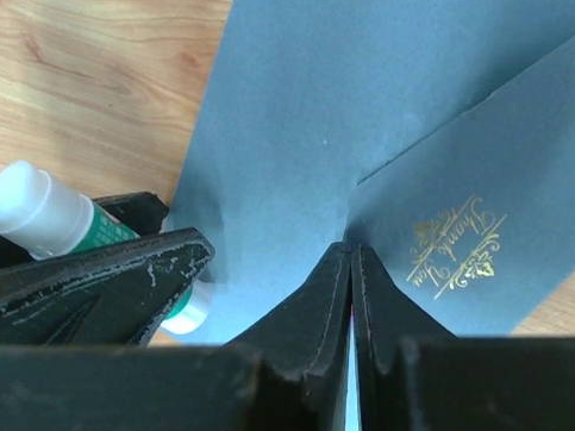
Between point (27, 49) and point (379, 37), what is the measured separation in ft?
0.394

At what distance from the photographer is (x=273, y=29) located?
129mm

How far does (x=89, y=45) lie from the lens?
0.531 ft

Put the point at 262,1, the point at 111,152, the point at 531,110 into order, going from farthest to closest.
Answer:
the point at 111,152, the point at 262,1, the point at 531,110

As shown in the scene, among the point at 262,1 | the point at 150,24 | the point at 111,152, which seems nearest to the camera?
the point at 262,1

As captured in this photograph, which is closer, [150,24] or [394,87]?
[394,87]

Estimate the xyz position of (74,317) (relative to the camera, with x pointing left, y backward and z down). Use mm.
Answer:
(51, -134, 25)

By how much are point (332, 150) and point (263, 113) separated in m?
0.022

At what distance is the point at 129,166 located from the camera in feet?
0.589

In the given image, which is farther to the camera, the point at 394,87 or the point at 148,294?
the point at 148,294

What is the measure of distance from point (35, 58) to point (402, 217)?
5.11 inches

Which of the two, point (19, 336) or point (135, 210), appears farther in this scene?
point (135, 210)

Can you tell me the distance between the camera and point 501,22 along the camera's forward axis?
0.334ft

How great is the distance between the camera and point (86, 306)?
5.32 inches

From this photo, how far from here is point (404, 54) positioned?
0.115 metres

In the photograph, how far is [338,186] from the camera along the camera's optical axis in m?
0.142

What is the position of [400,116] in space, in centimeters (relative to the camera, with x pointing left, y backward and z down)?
(-2.8, -12.3, -2.5)

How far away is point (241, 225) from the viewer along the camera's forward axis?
0.548ft

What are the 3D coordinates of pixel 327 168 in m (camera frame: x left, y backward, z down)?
(-0.012, -0.141, -0.013)

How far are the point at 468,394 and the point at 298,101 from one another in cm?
11.3

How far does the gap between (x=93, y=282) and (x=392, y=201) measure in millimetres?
78

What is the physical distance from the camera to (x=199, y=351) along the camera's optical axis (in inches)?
1.41

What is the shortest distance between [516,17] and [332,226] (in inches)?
2.96
